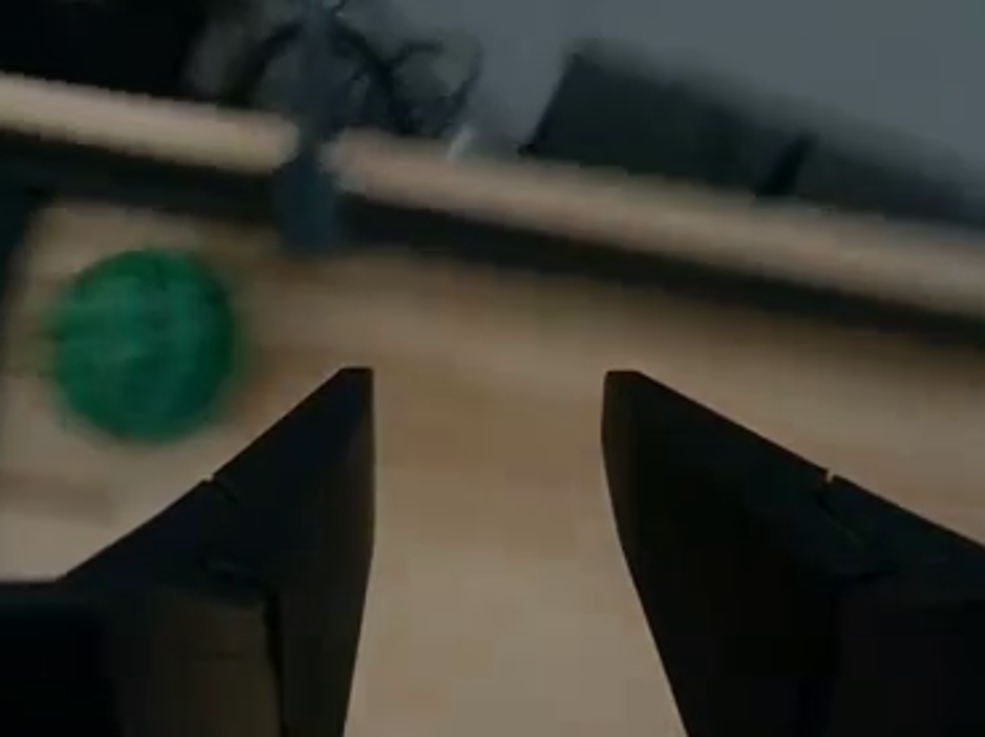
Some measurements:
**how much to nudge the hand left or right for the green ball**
Left by 9.0 centimeters.

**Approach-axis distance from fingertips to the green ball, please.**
13.6 centimeters.

